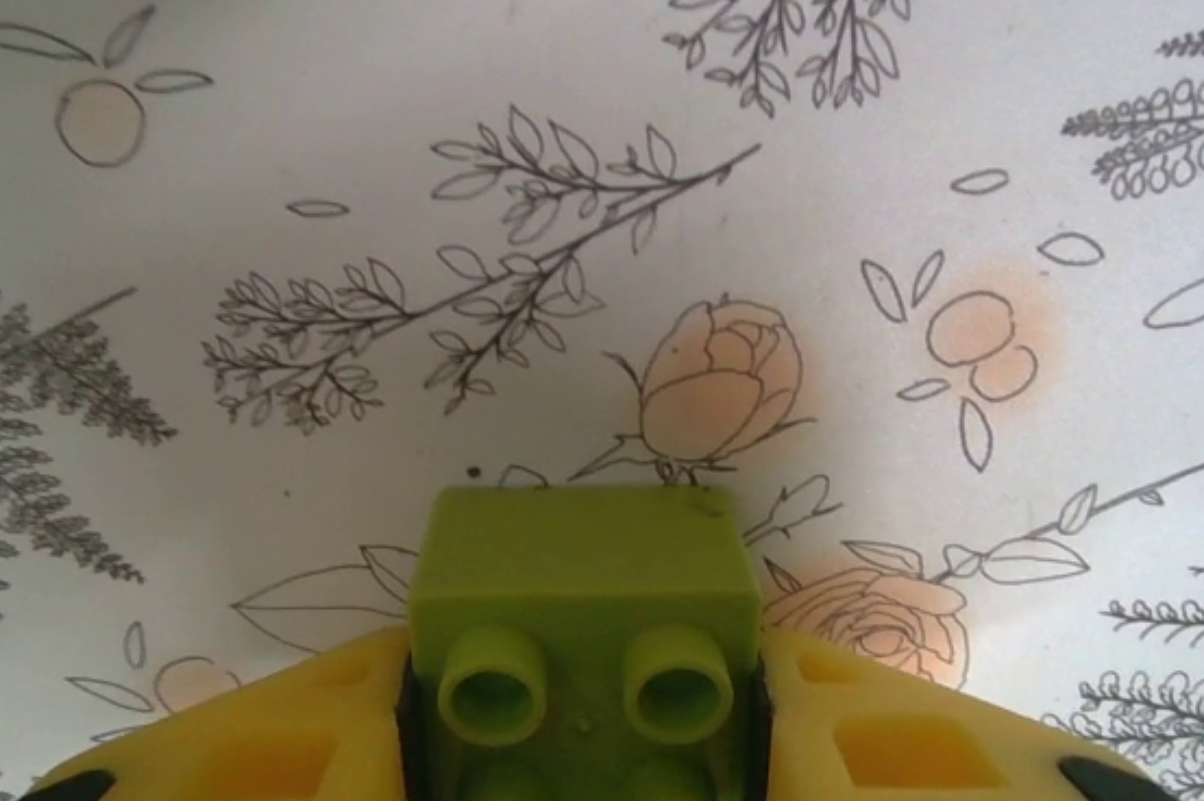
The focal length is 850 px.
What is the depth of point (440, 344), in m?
0.087
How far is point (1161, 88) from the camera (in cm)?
7.8
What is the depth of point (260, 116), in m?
0.079
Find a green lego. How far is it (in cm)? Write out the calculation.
Position in the image: (586, 617)
Edges: (419, 679), (750, 679)
Span in the image = 750 - 419 = 331 px
Actual span ≈ 3.1 cm
Depth = focal length * actual span / span in the image = 850 * 3.1 / 331 = 8.0 cm
